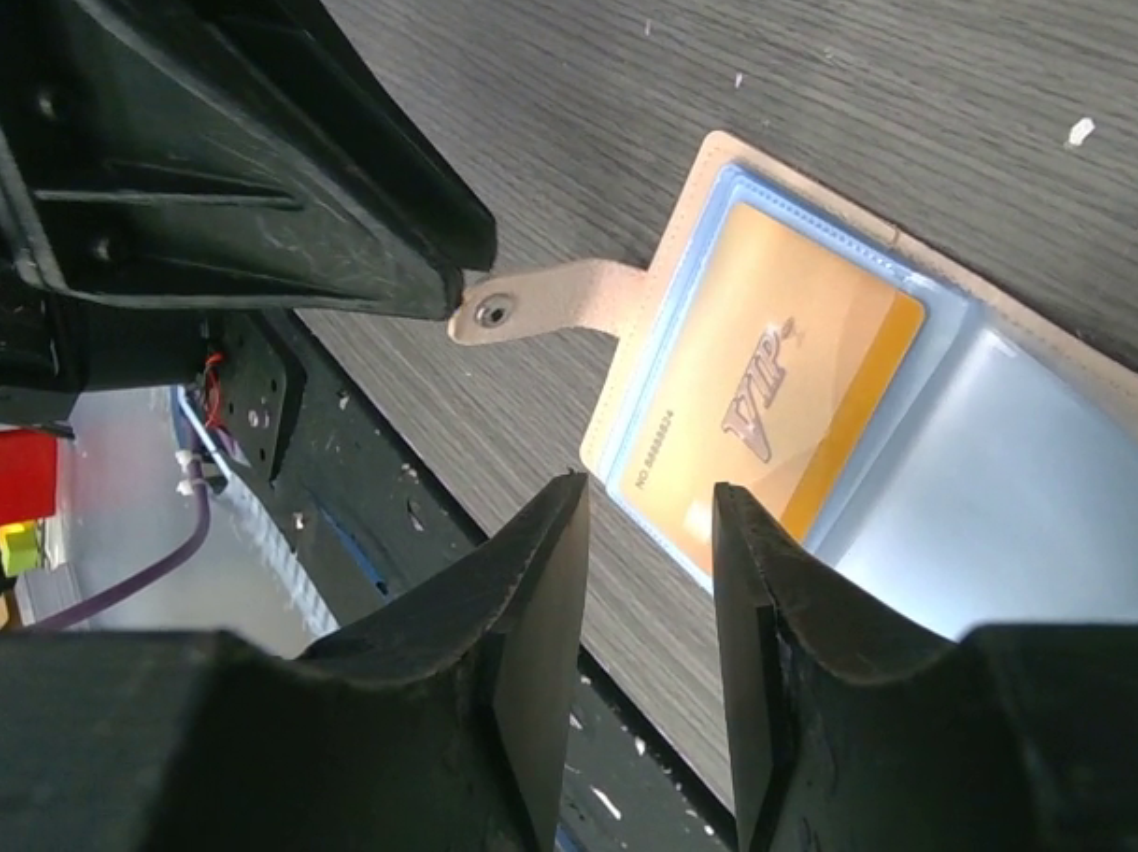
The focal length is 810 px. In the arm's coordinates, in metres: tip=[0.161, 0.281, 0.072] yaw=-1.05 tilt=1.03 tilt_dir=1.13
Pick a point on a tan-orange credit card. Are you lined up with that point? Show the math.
Tan-orange credit card: pixel (800, 329)
Spot straight below the gripper: (790, 465)
Offset right in the picture ≈ 0.002 m
Offset up in the picture ≈ 0.031 m
Picture right, in the arm's axes = (cos(yaw), sin(yaw)) = (cos(-1.05), sin(-1.05)) = (0.498, -0.867)
Picture up, in the arm's axes = (-sin(yaw), cos(yaw)) = (0.867, 0.498)
Move = offset right * picture right + offset up * picture up = 0.002 * (0.498, -0.867) + 0.031 * (0.867, 0.498) = (0.028, 0.014) m
Target = tip + move = (0.161, 0.281) + (0.028, 0.014) = (0.189, 0.295) m
Distance to move = sqrt(0.028^2 + 0.014^2) = 0.031 m
Lined up (within 0.02 m)? 0.031 >= 0.02, so no
